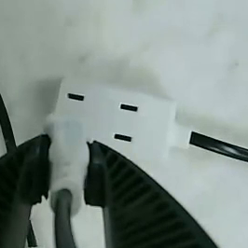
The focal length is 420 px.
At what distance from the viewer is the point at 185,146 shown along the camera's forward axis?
0.192 m

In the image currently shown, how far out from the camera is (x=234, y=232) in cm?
19.5

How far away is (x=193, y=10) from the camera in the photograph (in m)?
0.200

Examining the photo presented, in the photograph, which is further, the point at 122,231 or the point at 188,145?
the point at 188,145

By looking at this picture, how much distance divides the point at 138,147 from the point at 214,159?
36 millimetres

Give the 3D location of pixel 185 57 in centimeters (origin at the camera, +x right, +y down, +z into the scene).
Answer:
(2.8, -3.1, 19.8)

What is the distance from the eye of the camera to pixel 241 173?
19.6 cm

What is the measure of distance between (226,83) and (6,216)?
0.131 meters

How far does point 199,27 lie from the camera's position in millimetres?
200

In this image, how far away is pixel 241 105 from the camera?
0.198m

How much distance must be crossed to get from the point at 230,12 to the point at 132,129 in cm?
7.3

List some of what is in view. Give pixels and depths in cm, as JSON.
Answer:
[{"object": "white outlet socket block", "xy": [115, 122], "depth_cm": 18.3}, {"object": "white two-prong plug", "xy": [66, 161], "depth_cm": 12.1}]

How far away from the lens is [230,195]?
196 millimetres

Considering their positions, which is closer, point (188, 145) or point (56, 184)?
point (56, 184)

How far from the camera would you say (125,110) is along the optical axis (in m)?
0.184

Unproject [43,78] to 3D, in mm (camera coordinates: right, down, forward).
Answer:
(-38, -21, 195)

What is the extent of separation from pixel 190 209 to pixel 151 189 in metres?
0.089
